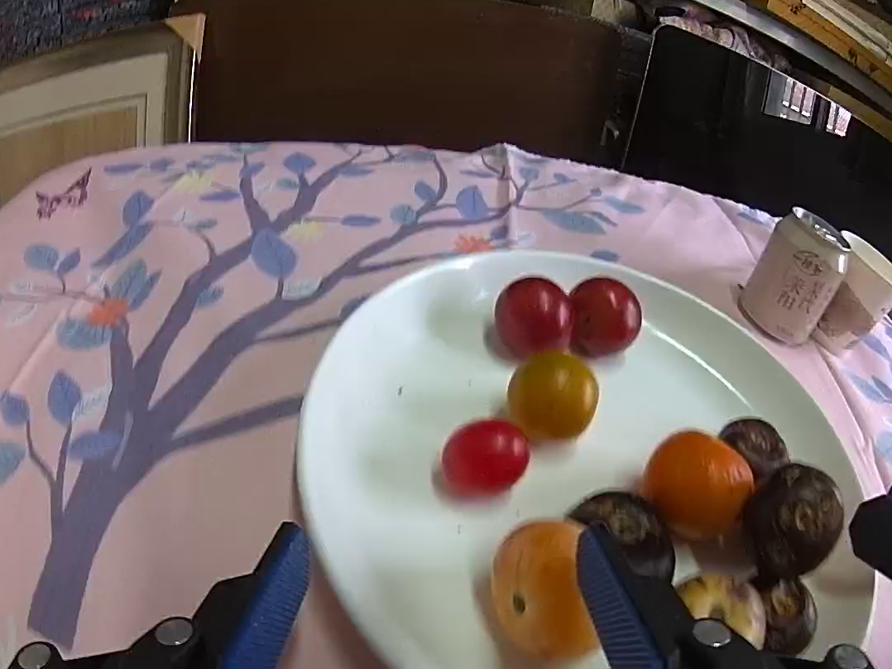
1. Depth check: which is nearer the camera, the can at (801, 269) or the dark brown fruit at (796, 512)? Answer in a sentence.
In the depth comparison of the can at (801, 269) and the dark brown fruit at (796, 512), the closer one is the dark brown fruit.
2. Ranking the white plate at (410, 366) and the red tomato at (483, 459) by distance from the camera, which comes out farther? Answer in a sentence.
Of the white plate at (410, 366) and the red tomato at (483, 459), the more remote from the camera is the white plate.
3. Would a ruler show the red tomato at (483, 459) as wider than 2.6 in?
Nope.
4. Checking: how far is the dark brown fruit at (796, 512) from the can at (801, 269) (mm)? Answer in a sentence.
The Euclidean distance from the dark brown fruit at (796, 512) to the can at (801, 269) measures 228 mm.
